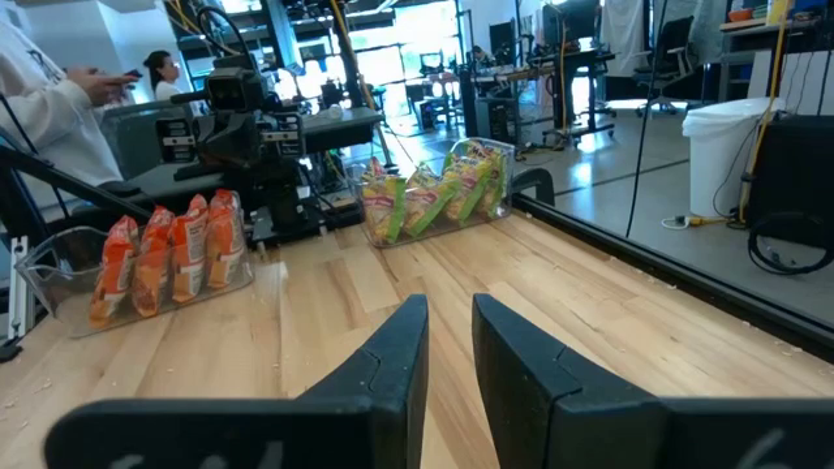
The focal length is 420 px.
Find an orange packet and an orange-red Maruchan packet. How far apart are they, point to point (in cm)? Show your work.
Orange packet: at (154, 249), depth ≈ 53.9 cm
Orange-red Maruchan packet: at (123, 236), depth ≈ 54.8 cm
Gap across the image ≈ 5.0 cm
Depth gap = 54.8 − 53.9 = 0.9 cm
Distance = √(gap across the image² + depth gap²) = √(5.0² + 0.9²) = 5.1 cm
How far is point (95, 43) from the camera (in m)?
4.191
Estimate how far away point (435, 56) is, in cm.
480.5
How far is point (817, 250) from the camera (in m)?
2.007
